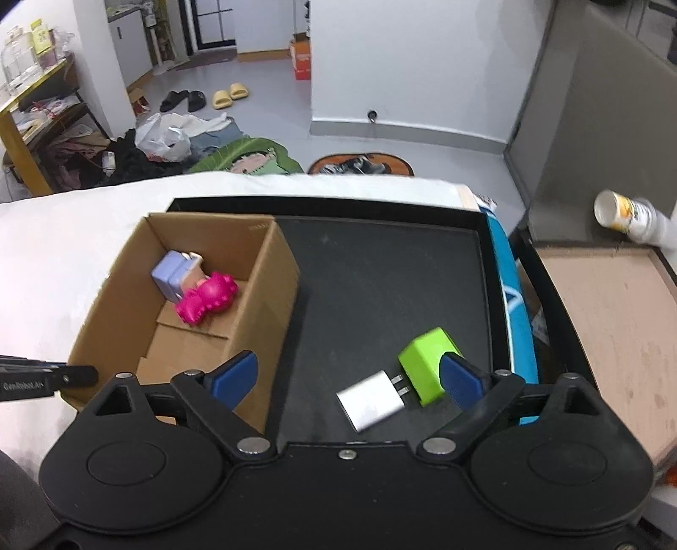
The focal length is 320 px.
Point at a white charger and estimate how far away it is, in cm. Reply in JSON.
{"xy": [372, 399], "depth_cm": 25.8}
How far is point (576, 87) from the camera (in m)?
0.318
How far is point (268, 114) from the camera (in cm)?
143.8
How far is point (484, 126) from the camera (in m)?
1.222
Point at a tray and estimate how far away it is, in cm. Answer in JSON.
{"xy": [381, 270], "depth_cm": 35.1}
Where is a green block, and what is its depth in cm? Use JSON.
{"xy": [427, 366], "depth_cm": 24.9}
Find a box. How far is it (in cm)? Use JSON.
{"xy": [270, 304], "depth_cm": 25.0}
